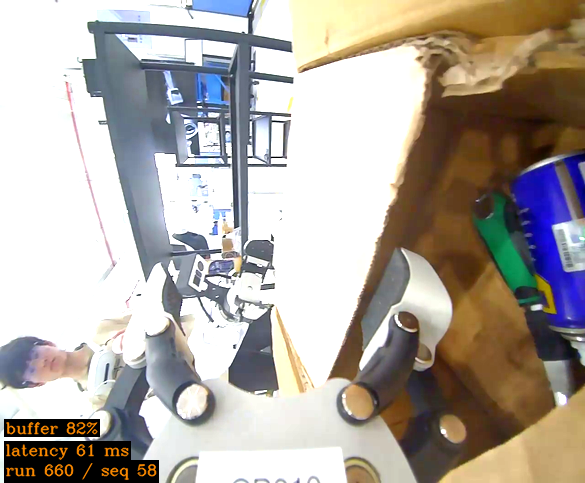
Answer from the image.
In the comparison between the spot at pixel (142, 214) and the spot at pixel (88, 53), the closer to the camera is the spot at pixel (142, 214).
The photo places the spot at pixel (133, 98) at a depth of 62.6 cm.
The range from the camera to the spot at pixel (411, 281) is 8.0 cm.
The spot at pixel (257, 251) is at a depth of 37.6 cm.
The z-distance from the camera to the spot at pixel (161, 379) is 6.4 cm.
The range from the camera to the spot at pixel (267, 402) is 6.1 cm.
